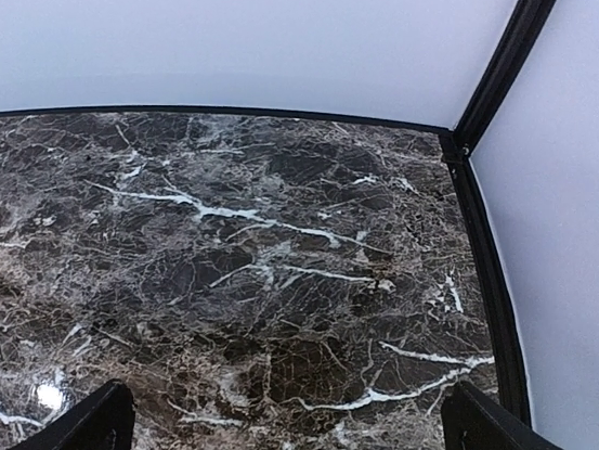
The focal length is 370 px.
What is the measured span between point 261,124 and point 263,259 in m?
0.181

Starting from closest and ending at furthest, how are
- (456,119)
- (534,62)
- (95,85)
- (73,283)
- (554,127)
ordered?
(73,283), (554,127), (534,62), (95,85), (456,119)

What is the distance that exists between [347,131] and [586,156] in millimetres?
277

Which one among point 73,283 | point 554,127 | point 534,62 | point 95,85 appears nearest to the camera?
point 73,283

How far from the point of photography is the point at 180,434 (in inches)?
9.64

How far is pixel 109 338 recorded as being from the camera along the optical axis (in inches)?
10.89

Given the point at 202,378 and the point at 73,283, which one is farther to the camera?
the point at 73,283

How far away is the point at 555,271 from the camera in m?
0.321

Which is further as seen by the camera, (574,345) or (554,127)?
(554,127)

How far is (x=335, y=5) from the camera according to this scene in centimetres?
35.4

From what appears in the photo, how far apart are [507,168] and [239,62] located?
35.8 centimetres

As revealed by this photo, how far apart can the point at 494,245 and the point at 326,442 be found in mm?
316

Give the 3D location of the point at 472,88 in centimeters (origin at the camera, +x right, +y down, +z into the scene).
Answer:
(23.5, -18.3, 44.2)

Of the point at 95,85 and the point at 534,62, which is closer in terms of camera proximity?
the point at 534,62

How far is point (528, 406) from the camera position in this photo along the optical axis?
1.021 ft

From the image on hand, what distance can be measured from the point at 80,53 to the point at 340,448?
0.512 meters

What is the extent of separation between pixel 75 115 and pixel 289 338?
39.0cm

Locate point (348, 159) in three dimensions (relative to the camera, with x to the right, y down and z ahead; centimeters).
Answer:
(5.5, -7.4, 41.6)

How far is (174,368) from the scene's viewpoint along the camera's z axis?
273 mm

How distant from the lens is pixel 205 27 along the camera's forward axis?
37.0 centimetres

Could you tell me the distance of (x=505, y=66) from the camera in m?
0.382

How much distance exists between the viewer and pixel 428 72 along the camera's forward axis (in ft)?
1.392

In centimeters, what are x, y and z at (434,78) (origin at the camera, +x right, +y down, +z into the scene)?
(17.6, -18.7, 43.3)
